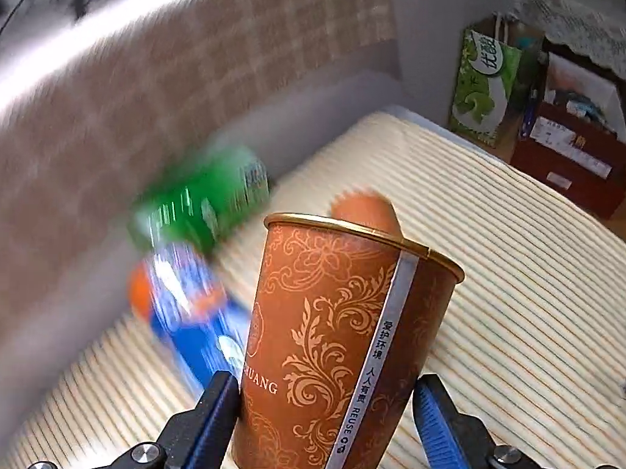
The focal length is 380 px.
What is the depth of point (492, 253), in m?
0.30
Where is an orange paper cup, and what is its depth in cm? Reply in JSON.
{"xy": [339, 363], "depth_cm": 9.4}
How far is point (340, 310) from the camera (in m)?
0.09
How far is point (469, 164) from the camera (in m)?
0.35
